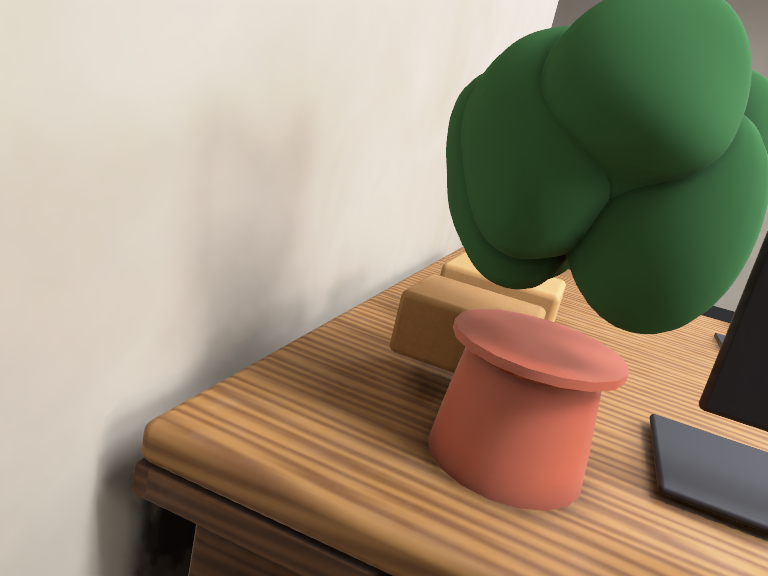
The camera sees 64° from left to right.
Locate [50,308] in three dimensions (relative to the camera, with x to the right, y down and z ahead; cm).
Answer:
(-29.5, 1.8, 54.2)

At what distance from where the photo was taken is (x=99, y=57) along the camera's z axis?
1.676ft

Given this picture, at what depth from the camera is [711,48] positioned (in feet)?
1.56

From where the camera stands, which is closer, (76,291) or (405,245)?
(76,291)

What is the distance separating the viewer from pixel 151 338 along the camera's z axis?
68.8 cm

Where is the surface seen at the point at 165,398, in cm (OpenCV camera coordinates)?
(-26.7, 13.5, 74.8)

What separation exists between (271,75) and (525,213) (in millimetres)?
389

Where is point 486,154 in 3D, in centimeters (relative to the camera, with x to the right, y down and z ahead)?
(9.4, -12.2, 56.0)

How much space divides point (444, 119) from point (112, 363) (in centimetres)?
108.8

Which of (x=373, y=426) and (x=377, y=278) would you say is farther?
(x=377, y=278)

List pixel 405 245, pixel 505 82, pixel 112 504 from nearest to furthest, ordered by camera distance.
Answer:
pixel 505 82 < pixel 112 504 < pixel 405 245

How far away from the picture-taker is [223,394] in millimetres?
712

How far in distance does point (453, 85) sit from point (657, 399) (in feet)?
2.89

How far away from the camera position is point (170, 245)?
670 mm

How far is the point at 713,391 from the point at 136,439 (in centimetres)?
64.6

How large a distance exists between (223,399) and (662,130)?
523 mm

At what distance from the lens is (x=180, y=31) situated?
23.16 inches

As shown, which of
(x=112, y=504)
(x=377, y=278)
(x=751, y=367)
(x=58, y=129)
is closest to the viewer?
(x=58, y=129)

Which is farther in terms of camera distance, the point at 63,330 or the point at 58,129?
the point at 63,330

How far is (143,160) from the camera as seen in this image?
59.4cm

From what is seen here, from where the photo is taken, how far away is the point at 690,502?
2.239 feet

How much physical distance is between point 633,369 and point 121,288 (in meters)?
0.89

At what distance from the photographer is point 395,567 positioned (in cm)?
55.0
